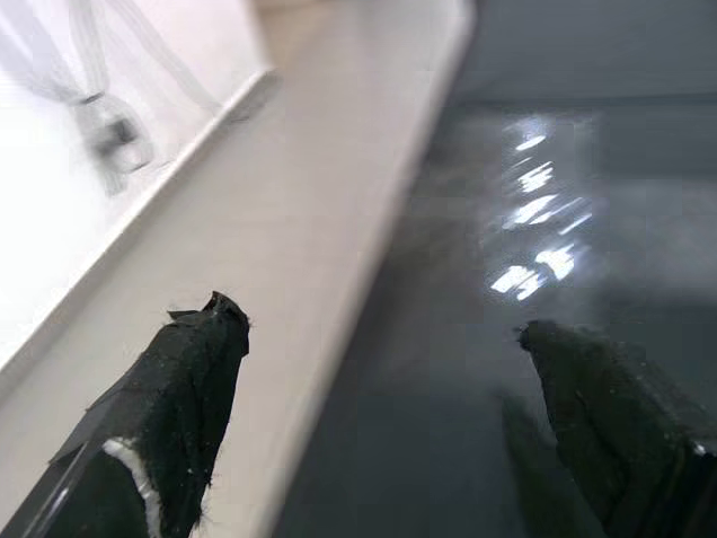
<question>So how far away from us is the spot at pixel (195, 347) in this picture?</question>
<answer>~7.8 cm</answer>
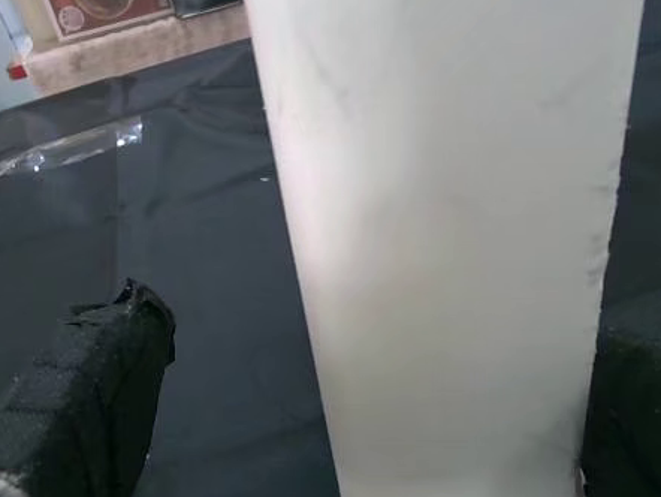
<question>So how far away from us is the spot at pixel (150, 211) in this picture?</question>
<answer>~33.5 cm</answer>
